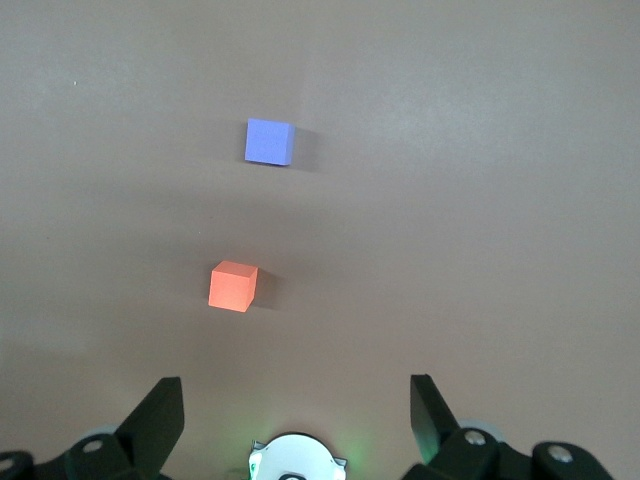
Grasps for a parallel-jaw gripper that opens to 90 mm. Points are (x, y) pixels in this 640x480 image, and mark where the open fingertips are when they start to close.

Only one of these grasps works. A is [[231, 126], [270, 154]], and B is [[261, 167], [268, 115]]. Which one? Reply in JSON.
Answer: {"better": "B", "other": "finger_hits_object"}

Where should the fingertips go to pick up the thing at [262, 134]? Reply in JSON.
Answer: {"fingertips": [[245, 138], [298, 147]]}

